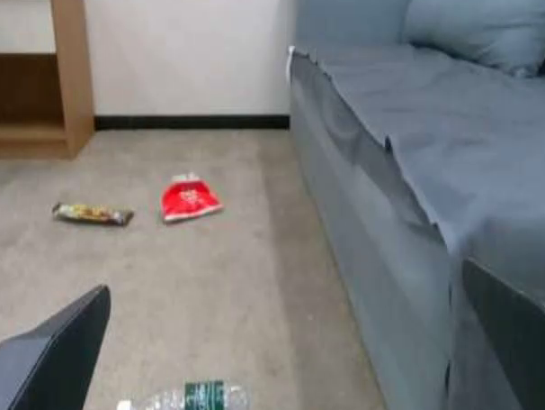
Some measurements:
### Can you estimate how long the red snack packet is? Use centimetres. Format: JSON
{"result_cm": 14.0}

